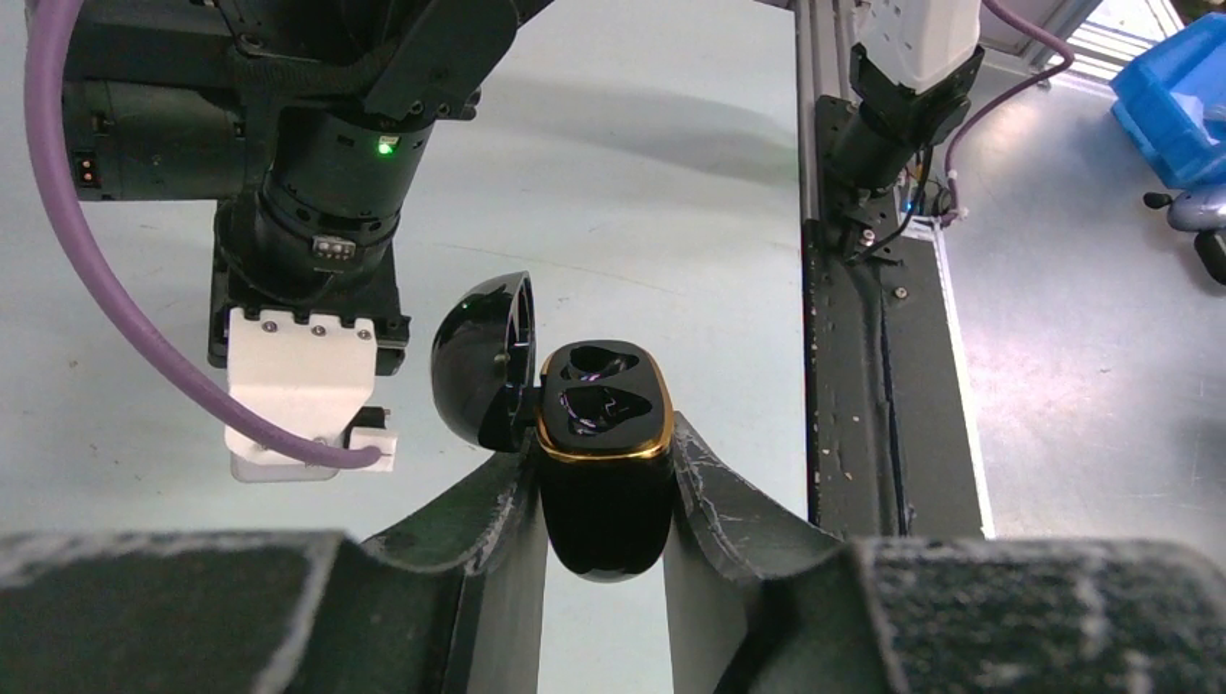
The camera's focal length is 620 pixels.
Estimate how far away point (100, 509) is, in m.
0.33
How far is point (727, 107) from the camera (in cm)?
59.5
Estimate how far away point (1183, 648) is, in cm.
3.1
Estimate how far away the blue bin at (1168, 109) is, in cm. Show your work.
Real span ≈ 16.0 cm
Edges: (1168, 39), (1168, 187)
Span in pixels = 187 - 39 = 148 px
Distance = focal length * real span / span in pixels = 620 * 16.0 / 148 = 67.0 cm
